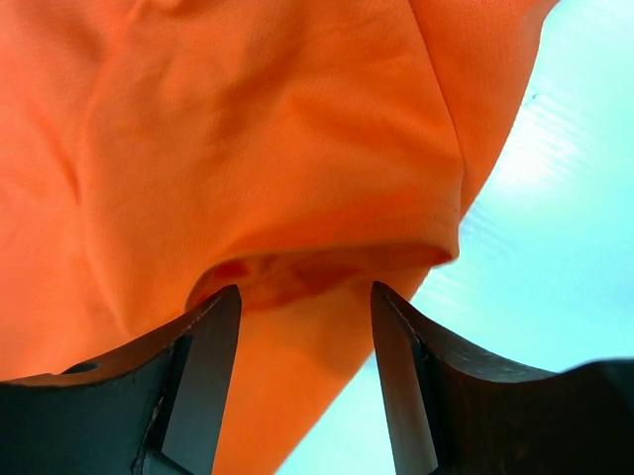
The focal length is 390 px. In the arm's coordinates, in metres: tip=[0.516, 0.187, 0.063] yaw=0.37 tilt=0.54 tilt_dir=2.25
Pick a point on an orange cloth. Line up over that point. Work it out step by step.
Orange cloth: pixel (295, 150)
Where the gripper would land: (312, 274)
Error right in the image: about -0.005 m
Error up in the image: about 0.051 m
Image right, in the arm's axes = (cos(yaw), sin(yaw)) = (cos(0.37), sin(0.37)) = (0.932, 0.362)
Image up, in the arm's axes = (-sin(yaw), cos(yaw)) = (-0.362, 0.932)
Move = error right * image right + error up * image up = -0.005 * (0.932, 0.362) + 0.051 * (-0.362, 0.932) = (-0.023, 0.046) m
Target = tip + move = (0.516, 0.187) + (-0.023, 0.046) = (0.493, 0.233) m
Length of the move = sqrt((-0.023)^2 + 0.046^2) = 0.051 m
Already lined up (within 0.02 m)? 0.051 >= 0.02, so no
